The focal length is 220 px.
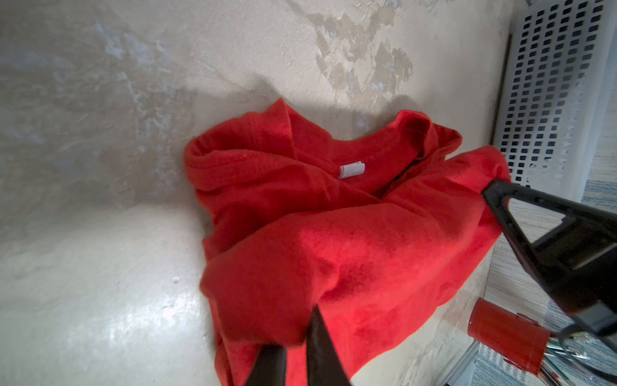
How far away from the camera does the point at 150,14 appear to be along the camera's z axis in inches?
4.01

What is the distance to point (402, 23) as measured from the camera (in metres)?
0.204

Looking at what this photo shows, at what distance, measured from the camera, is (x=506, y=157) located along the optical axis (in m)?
0.355

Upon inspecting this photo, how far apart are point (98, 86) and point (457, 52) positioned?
14.18 inches

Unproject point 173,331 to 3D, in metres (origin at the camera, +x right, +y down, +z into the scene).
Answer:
(-0.075, 0.082, 0.130)

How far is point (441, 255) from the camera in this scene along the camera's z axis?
146 mm

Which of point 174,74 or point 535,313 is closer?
point 174,74

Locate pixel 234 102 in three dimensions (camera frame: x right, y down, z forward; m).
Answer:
(-0.038, -0.047, 0.129)

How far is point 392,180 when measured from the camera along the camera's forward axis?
8.21 inches

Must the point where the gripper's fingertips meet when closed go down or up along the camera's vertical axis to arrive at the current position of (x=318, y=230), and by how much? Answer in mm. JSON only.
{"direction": "up", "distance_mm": 30}

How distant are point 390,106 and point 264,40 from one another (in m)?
0.139

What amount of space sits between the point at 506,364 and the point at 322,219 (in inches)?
31.62

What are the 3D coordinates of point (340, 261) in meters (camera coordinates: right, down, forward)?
(0.023, 0.037, 0.115)

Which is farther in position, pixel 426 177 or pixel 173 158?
pixel 426 177

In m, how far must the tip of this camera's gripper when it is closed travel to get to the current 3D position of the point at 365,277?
0.048

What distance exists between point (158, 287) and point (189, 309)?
2.5 centimetres

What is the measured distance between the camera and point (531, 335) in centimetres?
43.6

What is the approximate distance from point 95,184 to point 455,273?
27.3cm

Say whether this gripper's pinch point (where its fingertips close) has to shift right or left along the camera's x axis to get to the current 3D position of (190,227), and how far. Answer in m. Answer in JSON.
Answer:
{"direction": "left", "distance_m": 0.062}

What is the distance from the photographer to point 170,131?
4.46 inches

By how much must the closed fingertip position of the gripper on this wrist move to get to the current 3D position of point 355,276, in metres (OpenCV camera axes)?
(0.033, -0.005, 0.025)

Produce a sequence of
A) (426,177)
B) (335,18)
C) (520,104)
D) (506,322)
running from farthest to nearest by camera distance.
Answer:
(506,322)
(520,104)
(426,177)
(335,18)

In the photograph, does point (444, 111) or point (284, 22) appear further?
point (444, 111)

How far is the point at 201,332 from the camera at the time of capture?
5.50 inches

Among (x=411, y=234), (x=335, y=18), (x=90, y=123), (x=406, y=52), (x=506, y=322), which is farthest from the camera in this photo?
(x=506, y=322)

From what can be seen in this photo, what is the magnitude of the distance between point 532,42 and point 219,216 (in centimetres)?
49.6

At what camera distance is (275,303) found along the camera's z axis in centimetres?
8.1
